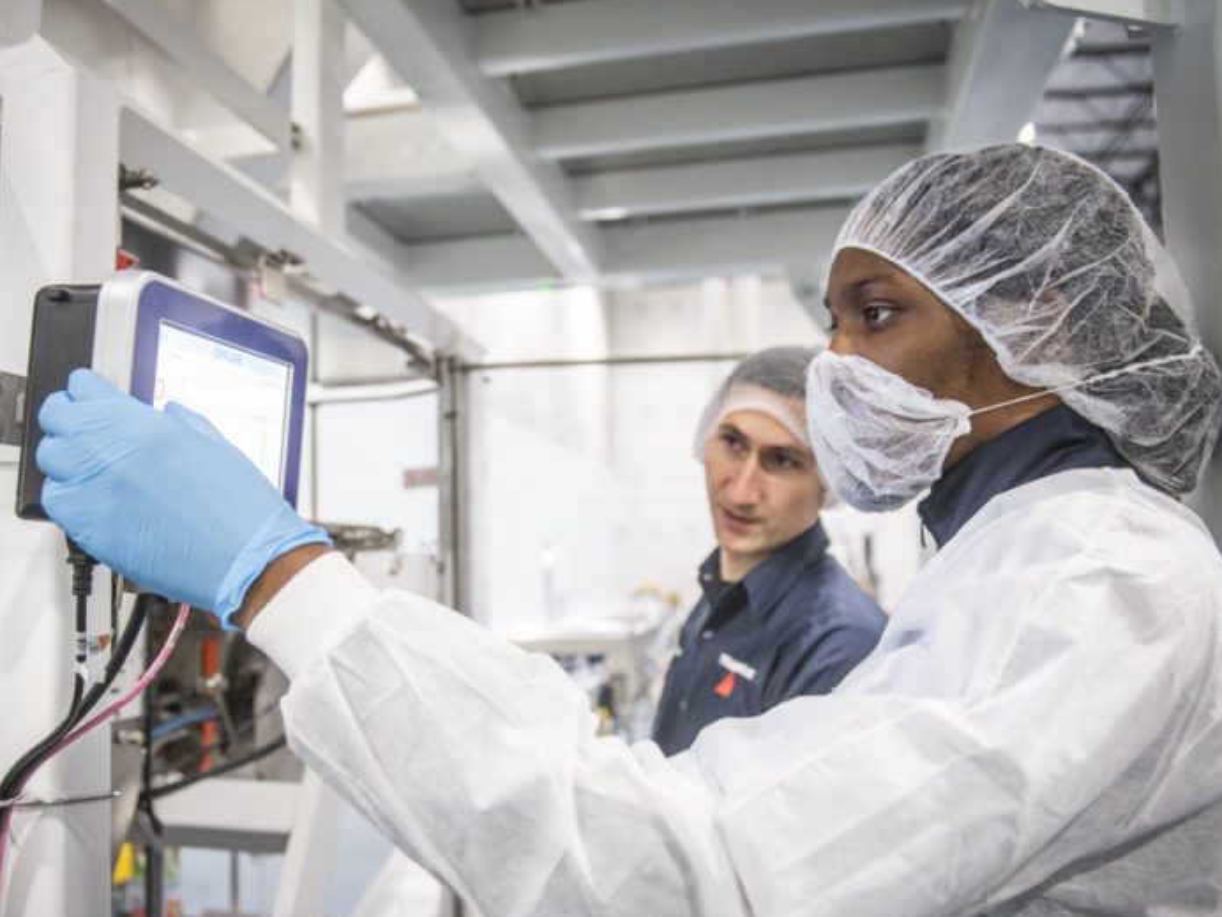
**What's the z-distance of the white hairnet near column 1058, row 292 from the camera, in cm?**
Approximately 86.8 cm

**Give me the depth of the man in navy shirt near column 763, row 564. (in cm)**
Approximately 151.1 cm

**The blue nitrile glove — depth, in cm?**
Approximately 77.1 cm

**If I'm looking through this camera, how far away is the handheld touchscreen device, in cm?**
Approximately 81.6 cm

